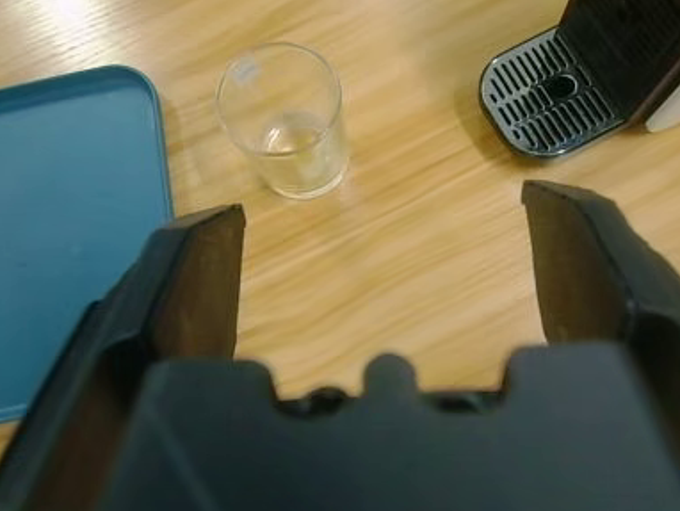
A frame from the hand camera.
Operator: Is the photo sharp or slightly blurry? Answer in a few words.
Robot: Slightly blurry
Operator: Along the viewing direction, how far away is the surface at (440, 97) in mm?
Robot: about 381 millimeters
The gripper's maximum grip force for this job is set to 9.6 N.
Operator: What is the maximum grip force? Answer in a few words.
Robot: 9.6 N
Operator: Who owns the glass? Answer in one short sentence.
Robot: I can't tell from the photo who owns the glass.
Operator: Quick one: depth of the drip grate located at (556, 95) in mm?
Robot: about 346 millimeters
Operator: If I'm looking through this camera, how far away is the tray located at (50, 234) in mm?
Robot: about 393 millimeters
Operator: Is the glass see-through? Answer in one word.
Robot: Yes
